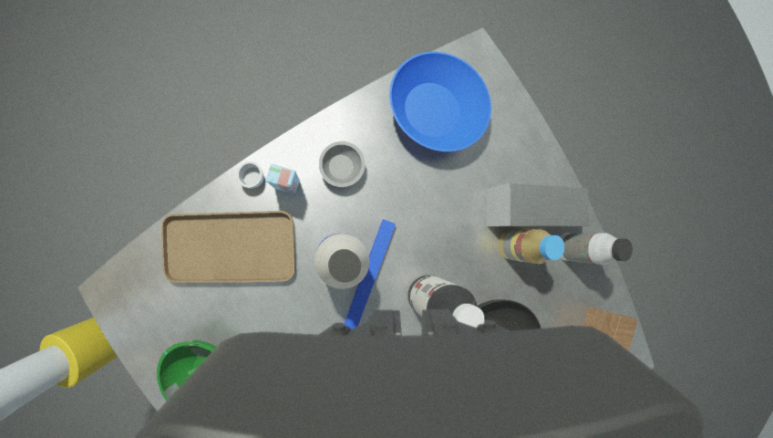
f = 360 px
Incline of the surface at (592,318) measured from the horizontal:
90°
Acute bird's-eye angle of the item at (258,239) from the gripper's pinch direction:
2°
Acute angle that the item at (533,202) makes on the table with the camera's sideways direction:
0°
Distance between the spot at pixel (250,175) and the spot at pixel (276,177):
0.090 m
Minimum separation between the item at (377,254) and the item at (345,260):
0.011 m
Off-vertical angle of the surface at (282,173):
90°
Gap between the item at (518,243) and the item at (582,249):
0.063 m
